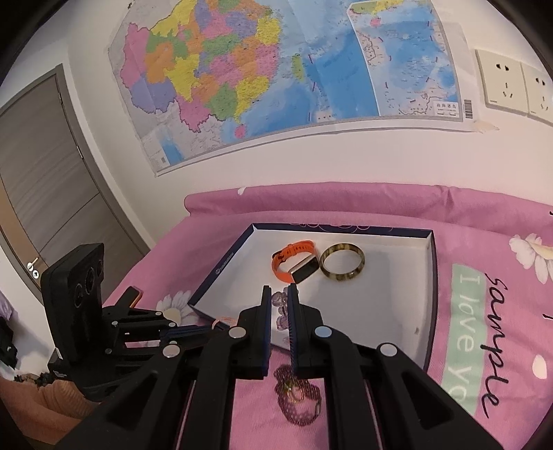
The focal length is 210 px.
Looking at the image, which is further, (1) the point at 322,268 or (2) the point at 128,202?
(2) the point at 128,202

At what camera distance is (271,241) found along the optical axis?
358 mm

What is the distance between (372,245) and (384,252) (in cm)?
2.2

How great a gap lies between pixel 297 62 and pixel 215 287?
0.382 metres

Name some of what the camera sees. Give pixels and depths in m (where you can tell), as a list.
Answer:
- wall map (276, 76): 0.278 m
- lilac beads (281, 300)
- tray (431, 294)
- door (37, 193)
- dark purple bead chain (297, 391)

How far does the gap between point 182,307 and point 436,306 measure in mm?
348

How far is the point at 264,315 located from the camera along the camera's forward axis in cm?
9.3

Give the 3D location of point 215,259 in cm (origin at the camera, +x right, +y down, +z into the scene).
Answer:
(-11.6, 3.6, 37.9)

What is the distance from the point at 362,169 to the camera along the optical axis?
0.324m

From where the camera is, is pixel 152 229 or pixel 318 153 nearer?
pixel 318 153

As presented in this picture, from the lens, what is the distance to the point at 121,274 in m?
1.178

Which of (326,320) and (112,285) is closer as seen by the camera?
(326,320)

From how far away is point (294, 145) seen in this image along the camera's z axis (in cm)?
36.3

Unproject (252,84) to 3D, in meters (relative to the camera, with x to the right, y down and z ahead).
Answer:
(-0.045, -0.279, 0.306)

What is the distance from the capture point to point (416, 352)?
0.492 feet

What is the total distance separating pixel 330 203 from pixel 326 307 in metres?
0.206

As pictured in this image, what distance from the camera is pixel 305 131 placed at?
331 mm

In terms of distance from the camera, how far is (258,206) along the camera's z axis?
47.9 cm
